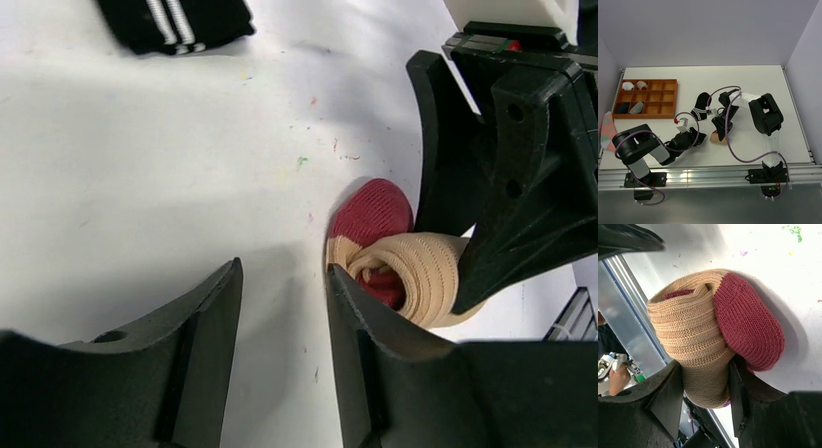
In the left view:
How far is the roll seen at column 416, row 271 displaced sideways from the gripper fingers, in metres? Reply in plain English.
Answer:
0.059m to the right or so.
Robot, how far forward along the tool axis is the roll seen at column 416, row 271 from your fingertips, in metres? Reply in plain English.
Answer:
0.009m from the fingertips.
